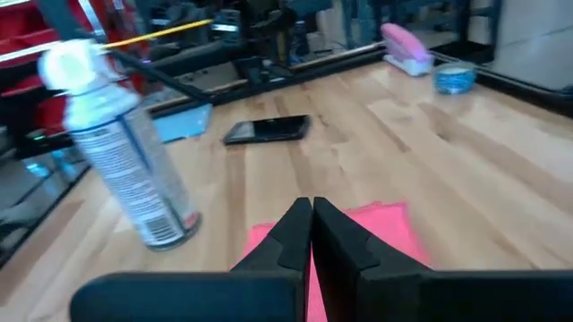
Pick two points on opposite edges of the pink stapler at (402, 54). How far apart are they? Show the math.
True span ≈ 7.2 cm
Edges: (396, 65), (413, 35)
Span in pixels = √((413 - 396)² + (65 - 35)²) = 34 px
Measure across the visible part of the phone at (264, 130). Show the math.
True span ≈ 15.6 cm
Edges: (225, 135), (309, 126)
Span in pixels = √((309 - 225)² + (135 - 126)²) = 84 px
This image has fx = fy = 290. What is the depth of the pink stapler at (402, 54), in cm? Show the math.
Distance from the camera = focal length · true span / span in pixels = 290 · 7.2 / 34 = 61.4 cm
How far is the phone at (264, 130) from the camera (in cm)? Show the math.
Distance from the camera = focal length · true span / span in pixels = 290 · 15.6 / 84 = 53.9 cm
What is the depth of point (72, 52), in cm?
23.3
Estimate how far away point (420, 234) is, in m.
0.268
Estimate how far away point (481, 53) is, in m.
2.426
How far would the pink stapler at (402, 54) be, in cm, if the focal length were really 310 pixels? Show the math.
Distance from the camera = focal length · true span / span in pixels = 310 · 7.2 / 34 = 65.6 cm
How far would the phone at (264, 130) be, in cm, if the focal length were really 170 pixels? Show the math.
Distance from the camera = focal length · true span / span in pixels = 170 · 15.6 / 84 = 31.6 cm
